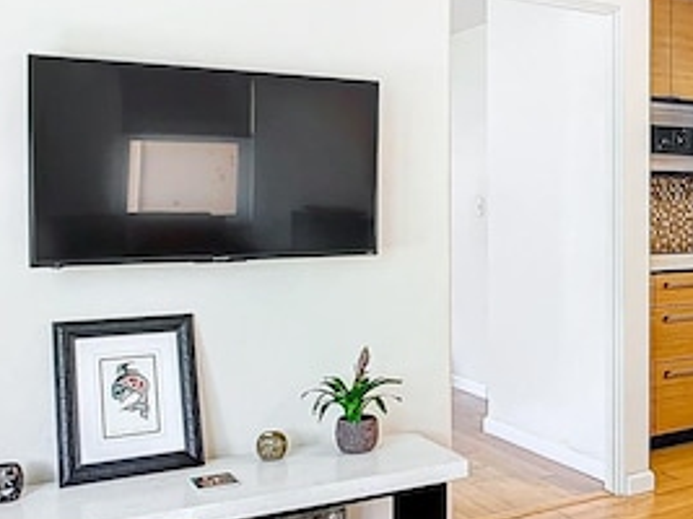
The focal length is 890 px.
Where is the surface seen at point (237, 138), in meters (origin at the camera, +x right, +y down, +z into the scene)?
(-0.31, -0.37, 2.82)

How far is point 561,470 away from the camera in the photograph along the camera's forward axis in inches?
160

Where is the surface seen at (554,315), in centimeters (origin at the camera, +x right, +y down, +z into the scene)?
(100, 27, 420)

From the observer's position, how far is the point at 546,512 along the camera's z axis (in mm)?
3527

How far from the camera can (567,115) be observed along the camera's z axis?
156 inches

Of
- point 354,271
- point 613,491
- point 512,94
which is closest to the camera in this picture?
point 354,271

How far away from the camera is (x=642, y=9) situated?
3.56 meters

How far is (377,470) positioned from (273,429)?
441 millimetres

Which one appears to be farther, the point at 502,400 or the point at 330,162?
the point at 502,400

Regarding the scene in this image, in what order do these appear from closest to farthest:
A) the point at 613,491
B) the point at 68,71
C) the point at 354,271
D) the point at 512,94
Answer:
the point at 68,71 < the point at 354,271 < the point at 613,491 < the point at 512,94

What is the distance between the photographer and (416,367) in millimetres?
3197

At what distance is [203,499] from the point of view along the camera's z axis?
8.32 ft

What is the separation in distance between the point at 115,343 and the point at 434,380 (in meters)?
1.07

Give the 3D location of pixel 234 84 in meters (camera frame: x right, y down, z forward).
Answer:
(-0.32, -0.53, 2.80)

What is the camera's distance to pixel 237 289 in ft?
9.75

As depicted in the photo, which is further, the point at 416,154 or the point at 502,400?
the point at 502,400

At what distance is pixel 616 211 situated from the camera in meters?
3.58

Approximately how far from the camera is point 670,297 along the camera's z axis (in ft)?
13.6

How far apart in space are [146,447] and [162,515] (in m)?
0.39

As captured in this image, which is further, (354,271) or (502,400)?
(502,400)

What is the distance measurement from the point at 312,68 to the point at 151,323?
37.3 inches

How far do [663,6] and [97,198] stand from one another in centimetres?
314

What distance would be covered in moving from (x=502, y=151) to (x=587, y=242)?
918mm
